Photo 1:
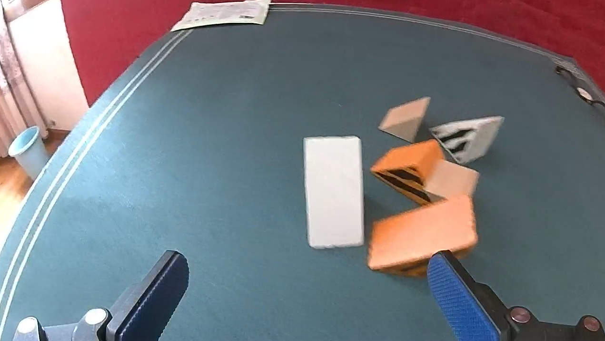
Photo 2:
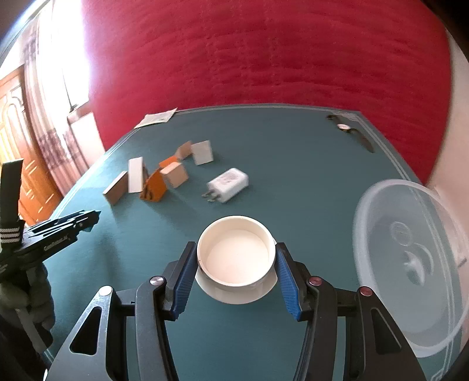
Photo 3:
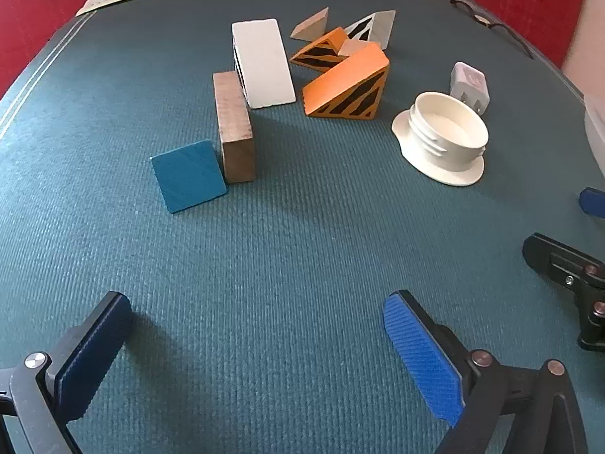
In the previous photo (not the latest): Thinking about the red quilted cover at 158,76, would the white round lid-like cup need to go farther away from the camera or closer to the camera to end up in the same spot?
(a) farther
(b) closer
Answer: a
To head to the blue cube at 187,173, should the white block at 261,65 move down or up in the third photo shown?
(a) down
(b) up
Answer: a
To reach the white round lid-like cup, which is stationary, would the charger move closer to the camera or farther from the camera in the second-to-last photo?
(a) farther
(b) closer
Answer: b
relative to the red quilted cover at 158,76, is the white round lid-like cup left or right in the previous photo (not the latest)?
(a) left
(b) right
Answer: b
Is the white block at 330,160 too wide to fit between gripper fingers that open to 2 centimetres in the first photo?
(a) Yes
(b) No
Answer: a
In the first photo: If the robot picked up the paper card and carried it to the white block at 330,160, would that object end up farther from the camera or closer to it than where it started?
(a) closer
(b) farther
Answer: a
